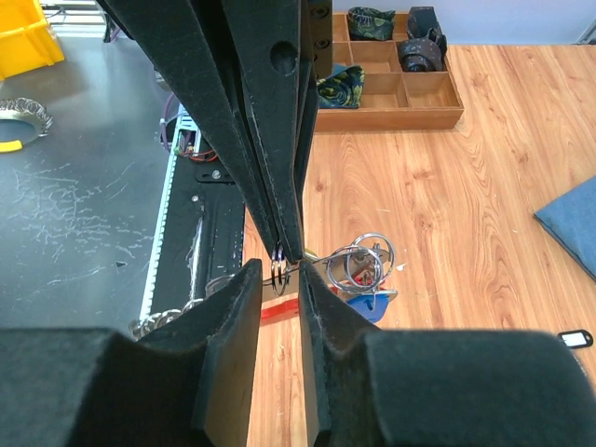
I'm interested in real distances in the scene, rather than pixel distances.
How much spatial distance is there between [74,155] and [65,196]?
0.080 m

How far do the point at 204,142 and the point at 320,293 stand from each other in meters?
0.548

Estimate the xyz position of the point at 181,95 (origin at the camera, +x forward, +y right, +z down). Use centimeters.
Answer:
(10.9, -3.4, -3.8)

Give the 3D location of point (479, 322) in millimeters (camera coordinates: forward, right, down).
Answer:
(483, 247, 136)

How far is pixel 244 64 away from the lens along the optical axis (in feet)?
0.338

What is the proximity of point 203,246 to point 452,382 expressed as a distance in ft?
1.701

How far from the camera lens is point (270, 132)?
11.6cm

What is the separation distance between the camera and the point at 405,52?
61.9 cm

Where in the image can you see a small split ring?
(278, 268)

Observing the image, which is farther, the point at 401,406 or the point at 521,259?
the point at 521,259

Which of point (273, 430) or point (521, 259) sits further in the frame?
point (521, 259)

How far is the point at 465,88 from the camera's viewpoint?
68.3 centimetres

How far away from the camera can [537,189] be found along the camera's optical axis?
1.906 ft

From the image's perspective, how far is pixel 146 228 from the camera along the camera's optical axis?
0.540 metres

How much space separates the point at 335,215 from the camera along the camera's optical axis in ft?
1.822

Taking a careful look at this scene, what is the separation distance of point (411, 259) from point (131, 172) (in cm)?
45.7

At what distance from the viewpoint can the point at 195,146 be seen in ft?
2.000

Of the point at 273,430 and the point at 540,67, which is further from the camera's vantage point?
the point at 540,67
